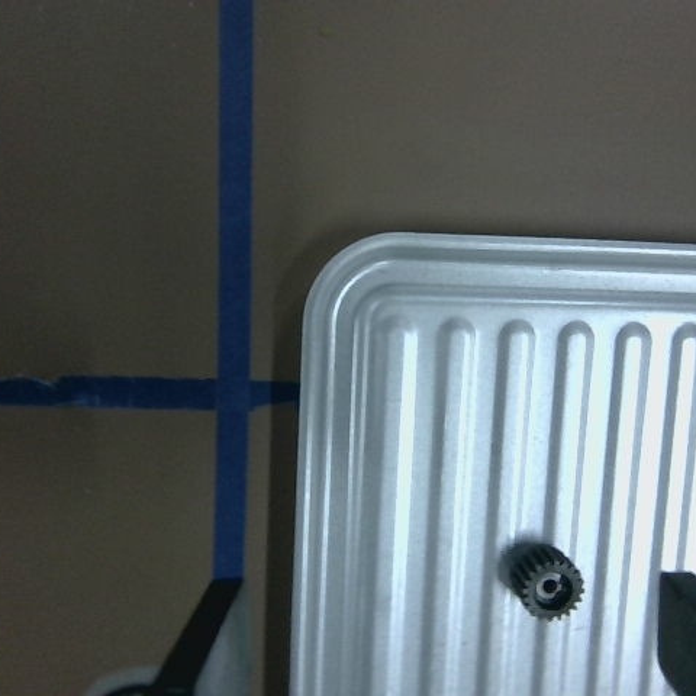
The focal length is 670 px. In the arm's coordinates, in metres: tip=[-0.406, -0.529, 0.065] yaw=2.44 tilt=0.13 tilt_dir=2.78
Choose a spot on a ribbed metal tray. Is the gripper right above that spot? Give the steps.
Ribbed metal tray: pixel (614, 402)
Spot straight below the gripper: (412, 517)
Offset right in the image ≈ 0.069 m
Offset up in the image ≈ 0.036 m
Image right, in the arm's axes = (cos(yaw), sin(yaw)) = (cos(2.44), sin(2.44)) = (-0.764, 0.645)
Image up, in the arm's axes = (-sin(yaw), cos(yaw)) = (-0.645, -0.764)
Move = offset right × image right + offset up × image up = 0.069 × (-0.764, 0.645) + 0.036 × (-0.645, -0.764) = (-0.076, 0.017) m
New position = tip + move = (-0.406, -0.529) + (-0.076, 0.017) = (-0.482, -0.512) m
Length of the move = √((-0.076)² + 0.017²) = 0.078 m
Lined up (within 0.02 m)? 0.078 ≥ 0.02, so no
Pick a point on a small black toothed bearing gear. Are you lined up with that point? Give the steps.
Small black toothed bearing gear: pixel (545, 579)
Spot straight below the gripper: (412, 517)
Offset right in the image ≈ 0.043 m
Offset up in the image ≈ -0.021 m
Image right, in the arm's axes = (cos(yaw), sin(yaw)) = (cos(2.44), sin(2.44)) = (-0.764, 0.645)
Image up, in the arm's axes = (-sin(yaw), cos(yaw)) = (-0.645, -0.764)
Move = offset right × image right + offset up × image up = 0.043 × (-0.764, 0.645) + (-0.021) × (-0.645, -0.764) = (-0.019, 0.044) m
New position = tip + move = (-0.406, -0.529) + (-0.019, 0.044) = (-0.425, -0.485) m
Length of the move = √((-0.019)² + 0.044²) = 0.048 m
Lined up (within 0.02 m)? 0.048 ≥ 0.02, so no
